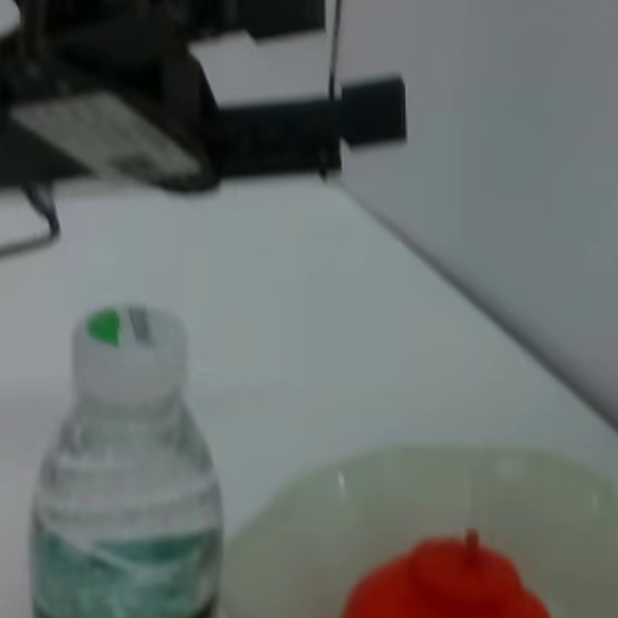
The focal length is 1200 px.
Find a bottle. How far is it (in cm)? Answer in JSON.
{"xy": [128, 507], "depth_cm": 36.4}
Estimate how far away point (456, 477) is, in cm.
53.3
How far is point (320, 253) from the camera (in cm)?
82.2
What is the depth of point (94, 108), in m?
0.32
